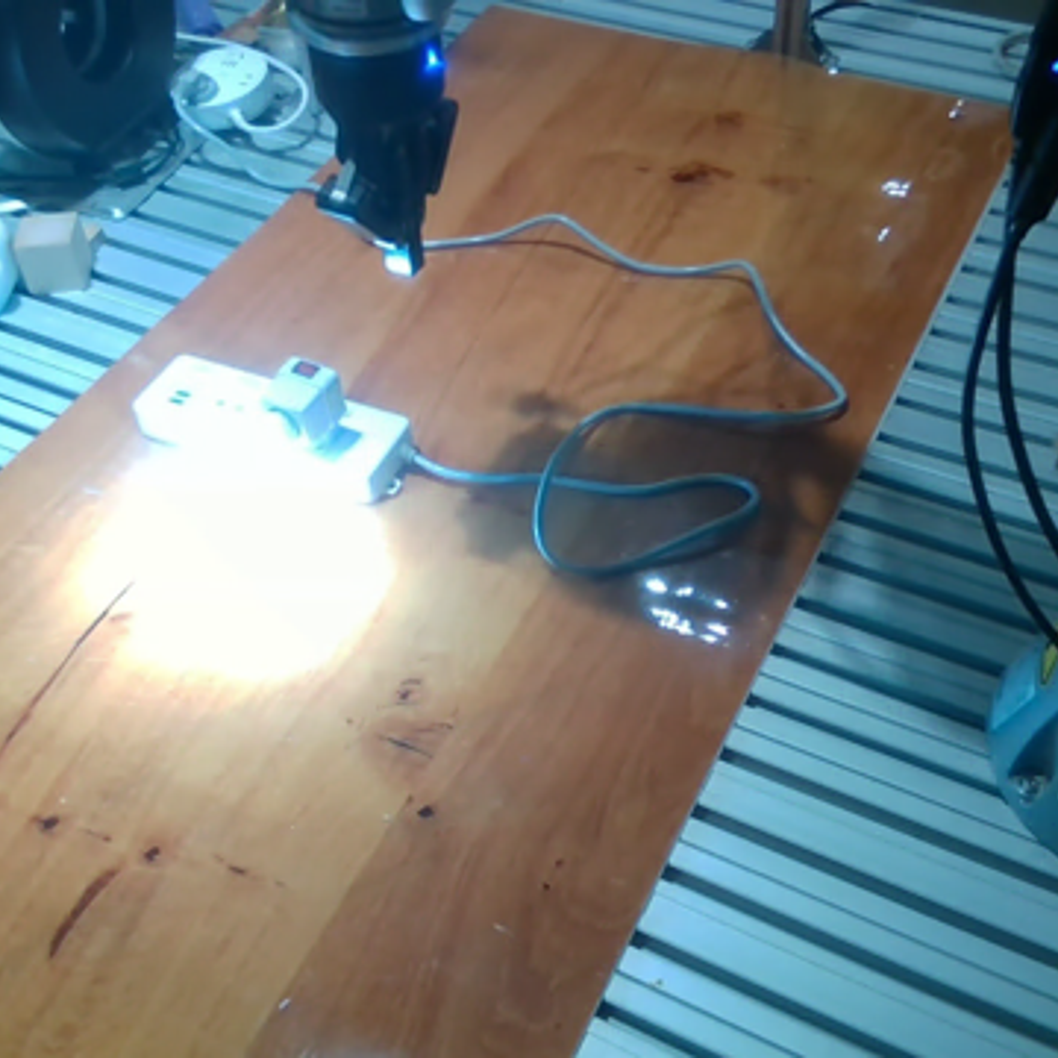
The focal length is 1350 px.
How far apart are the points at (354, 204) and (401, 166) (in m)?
0.041
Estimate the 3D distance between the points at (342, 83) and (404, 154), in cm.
6.0
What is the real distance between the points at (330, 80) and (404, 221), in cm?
10.8
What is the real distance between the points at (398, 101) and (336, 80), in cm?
3.5
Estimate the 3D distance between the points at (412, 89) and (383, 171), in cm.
6.1
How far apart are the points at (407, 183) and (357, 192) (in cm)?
3.7
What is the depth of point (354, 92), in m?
0.742
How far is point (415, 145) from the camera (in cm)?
80.9
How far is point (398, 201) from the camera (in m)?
0.811
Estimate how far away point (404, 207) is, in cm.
81.6
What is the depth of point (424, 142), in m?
0.805
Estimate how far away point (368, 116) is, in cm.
75.1
